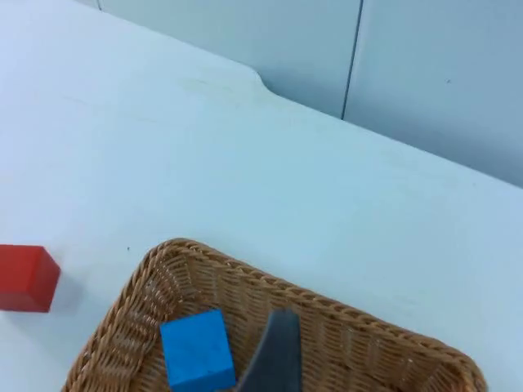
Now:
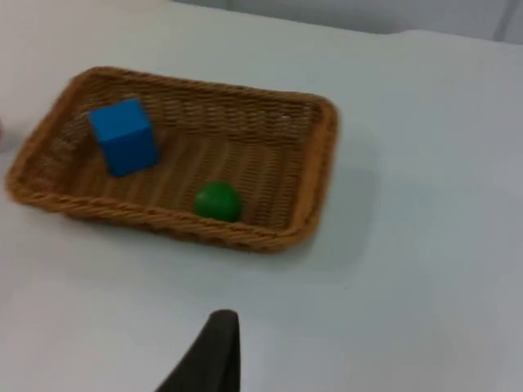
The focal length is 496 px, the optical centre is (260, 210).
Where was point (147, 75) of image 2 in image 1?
[237, 264]
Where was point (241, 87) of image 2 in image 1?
[356, 314]
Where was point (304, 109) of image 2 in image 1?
[438, 367]
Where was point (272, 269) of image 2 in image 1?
out of view
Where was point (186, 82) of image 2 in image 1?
[285, 286]
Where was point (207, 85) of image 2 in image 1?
[312, 298]
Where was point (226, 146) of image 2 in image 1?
[322, 371]
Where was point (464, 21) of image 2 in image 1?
out of view
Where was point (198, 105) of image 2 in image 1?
[295, 315]
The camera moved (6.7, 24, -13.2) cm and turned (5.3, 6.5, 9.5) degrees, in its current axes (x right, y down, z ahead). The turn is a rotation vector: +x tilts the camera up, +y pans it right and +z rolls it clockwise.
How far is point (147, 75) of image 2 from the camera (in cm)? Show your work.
Same point in image 1: (237, 264)
Lens distortion: small
With the camera's turn undone = (237, 264) rotated by (-5.3, -6.5, -9.5) degrees = (193, 320)
Shift in y = 320 - 75 = 245 px
Pixels from centre = 320 - 210 = 110 px
Depth = (focal length × move down - pixels from centre × move ahead) / shift = (496 × 24 - 110 × (-13.2)) / 245 = (11904 - (-1452)) / 245 = 13356 / 245 = 54.5 cm
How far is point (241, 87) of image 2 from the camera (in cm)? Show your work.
Same point in image 1: (356, 314)
Lens distortion: small
With the camera's turn undone = (356, 314) rotated by (-5.3, -6.5, -9.5) degrees = (320, 348)
Shift in y = 348 - 87 = 261 px
Pixels from centre = 348 - 210 = 138 px
Depth = (focal length × move down - pixels from centre × move ahead) / shift = (496 × 24 - 138 × (-13.2)) / 261 = (11904 - (-1821.6)) / 261 = 13725.6 / 261 = 52.6 cm
